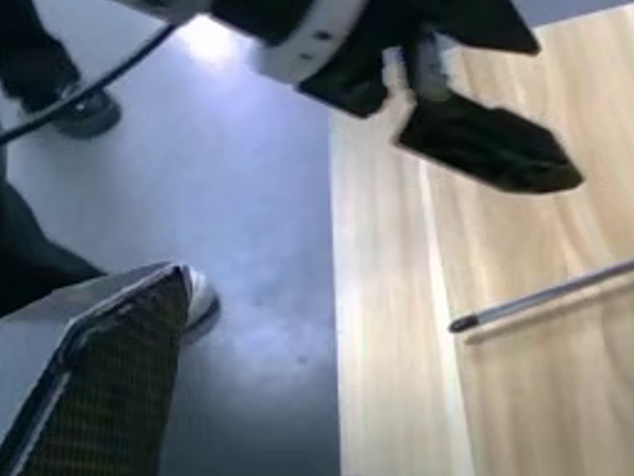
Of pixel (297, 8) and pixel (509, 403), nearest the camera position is pixel (297, 8).
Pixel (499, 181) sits 38.1 cm from the camera.
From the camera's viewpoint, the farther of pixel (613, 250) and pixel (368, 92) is pixel (613, 250).
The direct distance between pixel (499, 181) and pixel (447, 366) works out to 9.0 cm.
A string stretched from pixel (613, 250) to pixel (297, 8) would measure 20.7 cm.
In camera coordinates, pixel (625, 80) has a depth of 53.1 cm.
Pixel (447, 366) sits 42.3 cm from the camera.
